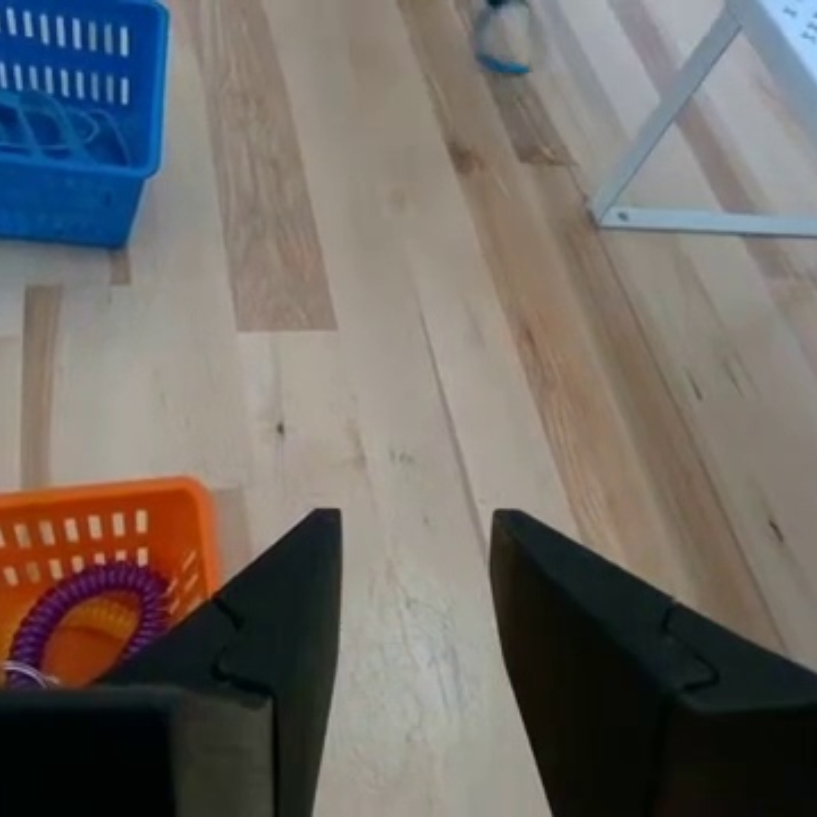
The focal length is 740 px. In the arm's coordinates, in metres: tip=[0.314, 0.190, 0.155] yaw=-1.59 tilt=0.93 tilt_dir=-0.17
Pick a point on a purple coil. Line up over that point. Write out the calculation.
Purple coil: pixel (87, 602)
Spot straight below the gripper: (279, 724)
Gap right in the picture ≈ -0.068 m
Gap up in the picture ≈ 0.033 m
Picture right, in the arm's axes = (cos(yaw), sin(yaw)) = (cos(-1.59), sin(-1.59)) = (-0.019, -1.000)
Picture up, in the arm's axes = (-sin(yaw), cos(yaw)) = (1.000, -0.019)
Move = gap right * picture right + gap up * picture up = -0.068 * (-0.019, -1.000) + 0.033 * (1.000, -0.019) = (0.034, 0.067) m
New position = tip + move = (0.314, 0.190) + (0.034, 0.067) = (0.348, 0.257) m
Distance to move = sqrt(0.034^2 + 0.067^2) = 0.075 m
Already lined up (within 0.02 m)? 0.075 >= 0.02, so no
